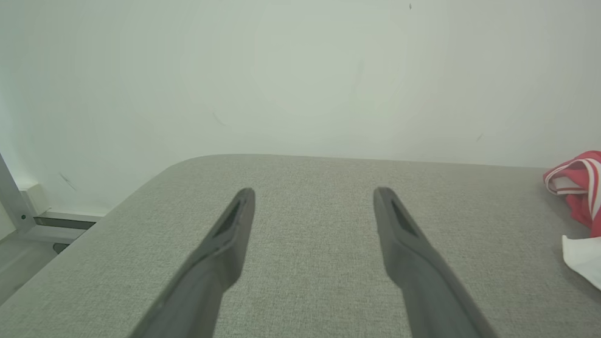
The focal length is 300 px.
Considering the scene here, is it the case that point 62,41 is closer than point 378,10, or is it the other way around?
point 378,10

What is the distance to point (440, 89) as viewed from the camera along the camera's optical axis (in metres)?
0.608

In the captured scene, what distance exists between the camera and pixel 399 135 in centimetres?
65.4

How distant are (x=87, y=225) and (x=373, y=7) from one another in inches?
35.10

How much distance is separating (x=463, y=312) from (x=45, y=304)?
342mm

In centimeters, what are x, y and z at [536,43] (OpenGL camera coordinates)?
(45.5, 24.4, -55.3)

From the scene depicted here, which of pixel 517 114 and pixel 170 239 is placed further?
pixel 517 114

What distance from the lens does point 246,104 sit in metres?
0.675

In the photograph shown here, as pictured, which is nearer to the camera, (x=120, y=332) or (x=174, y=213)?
(x=120, y=332)

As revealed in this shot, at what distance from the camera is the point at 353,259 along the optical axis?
0.276m

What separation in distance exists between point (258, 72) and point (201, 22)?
0.148 m

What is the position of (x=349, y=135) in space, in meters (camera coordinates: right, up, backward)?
(0.111, 0.076, -0.669)

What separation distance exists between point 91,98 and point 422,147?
30.90 inches

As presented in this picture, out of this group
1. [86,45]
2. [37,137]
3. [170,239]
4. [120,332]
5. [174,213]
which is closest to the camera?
[120,332]

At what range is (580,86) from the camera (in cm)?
56.7

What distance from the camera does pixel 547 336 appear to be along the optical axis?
0.658ft

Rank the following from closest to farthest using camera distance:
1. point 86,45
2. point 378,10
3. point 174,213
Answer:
1. point 174,213
2. point 378,10
3. point 86,45

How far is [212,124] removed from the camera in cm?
70.2

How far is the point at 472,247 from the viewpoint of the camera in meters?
0.282

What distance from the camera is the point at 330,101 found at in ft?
2.125

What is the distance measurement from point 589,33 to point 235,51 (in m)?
0.694

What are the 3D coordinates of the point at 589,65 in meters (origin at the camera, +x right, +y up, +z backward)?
(0.572, 0.208, -0.551)

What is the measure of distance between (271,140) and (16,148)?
71.9cm
